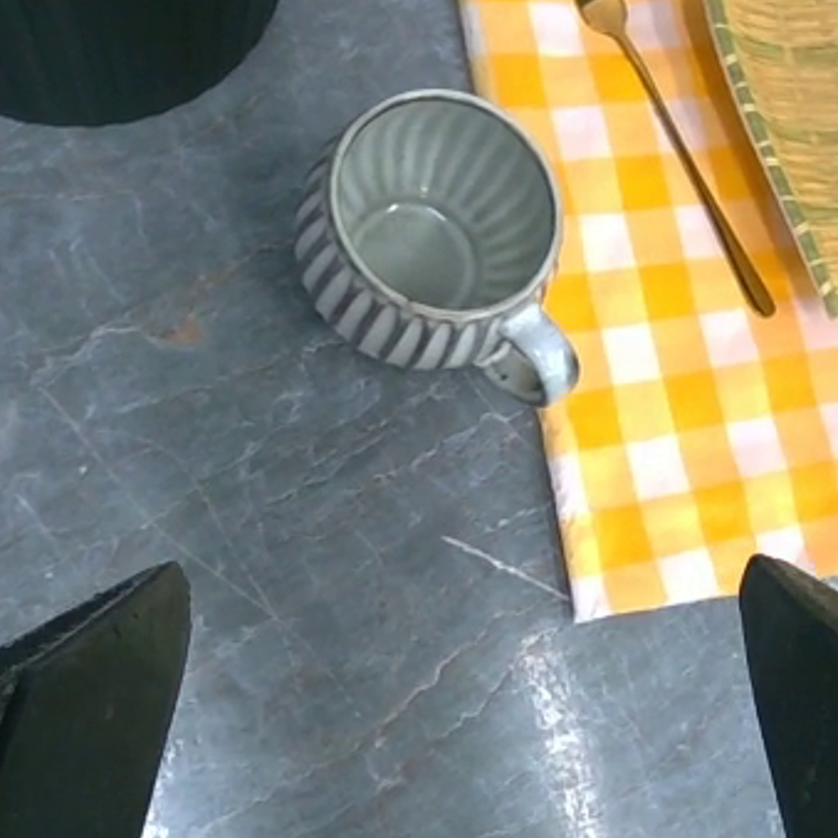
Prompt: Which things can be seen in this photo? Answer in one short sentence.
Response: A mug, a checked cloth, a gold-coloured utensil, part of a woven item, a dark object in the top left corner and two dark gripper fingers are in view on a stone-look surface.

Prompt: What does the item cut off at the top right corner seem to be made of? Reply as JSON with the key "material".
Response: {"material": "woven bamboo or similar plant fibre"}

Prompt: What's the left-right separation from the fingertips to the fork at (x=658, y=117) in millimeters?
Response: right by 89 mm

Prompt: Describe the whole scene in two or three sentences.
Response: An empty, ribbed grey mug stands on a dark grey, veined surface beside a yellow and white checked cloth. A slim gold-coloured utensil and the edge of a woven item lie on the cloth, and a black object is partly visible in the top left corner. The dark fingers of a gripper show at the lower left and right edges.

